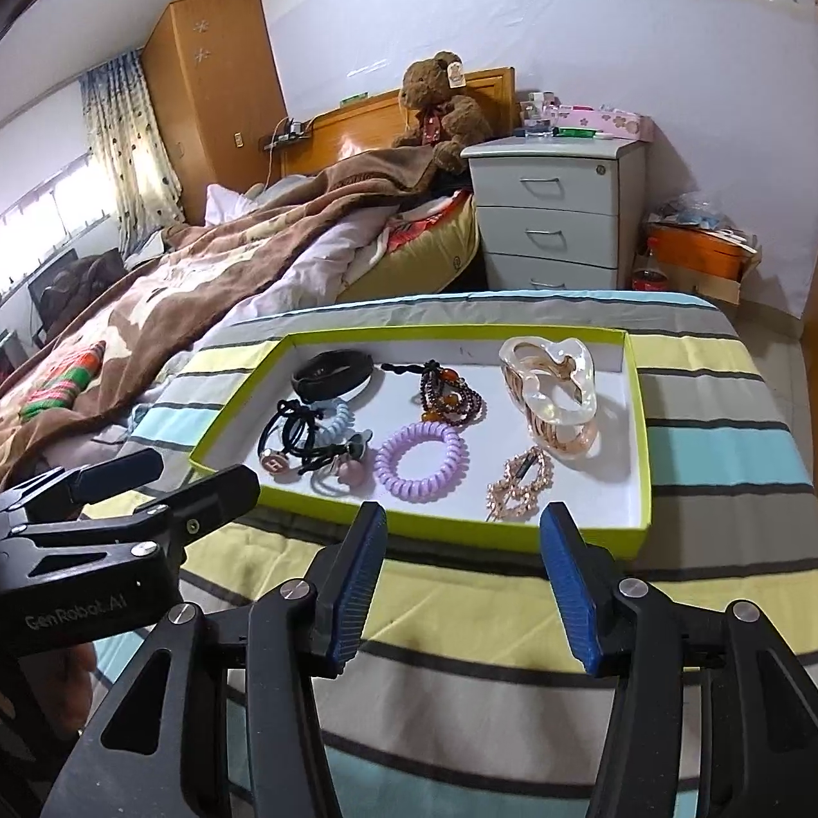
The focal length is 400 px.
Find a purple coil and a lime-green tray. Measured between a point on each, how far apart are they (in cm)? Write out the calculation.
Purple coil: pixel (404, 488), depth ≈ 21.9 cm
Lime-green tray: pixel (604, 485), depth ≈ 20.3 cm
Difference across the image ≈ 11.0 cm
Depth difference = 21.9 - 20.3 = 1.6 cm
Straight-line distance = √(difference across the image² + depth difference²) = √(11.0² + 1.6²) = 11.1 cm
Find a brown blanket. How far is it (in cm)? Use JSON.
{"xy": [172, 299], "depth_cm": 69.9}
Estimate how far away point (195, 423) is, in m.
0.308
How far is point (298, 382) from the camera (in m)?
0.271
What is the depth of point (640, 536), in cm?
15.1
